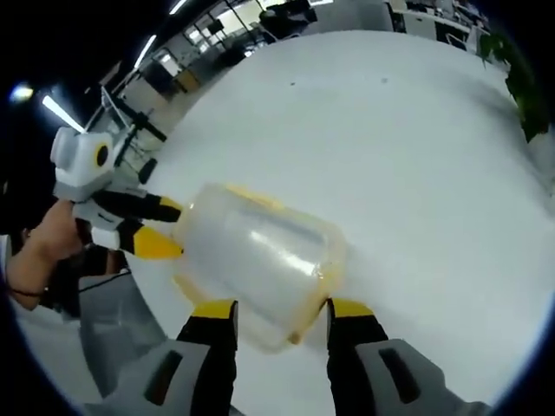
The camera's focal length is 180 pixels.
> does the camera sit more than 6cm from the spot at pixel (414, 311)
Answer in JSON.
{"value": true}
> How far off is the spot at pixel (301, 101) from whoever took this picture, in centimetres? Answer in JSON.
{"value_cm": 32.0}
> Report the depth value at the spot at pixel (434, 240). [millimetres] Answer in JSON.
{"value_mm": 144}
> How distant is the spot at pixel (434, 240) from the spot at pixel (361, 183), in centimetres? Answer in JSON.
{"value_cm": 11.3}
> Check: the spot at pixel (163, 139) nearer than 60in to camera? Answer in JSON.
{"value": true}
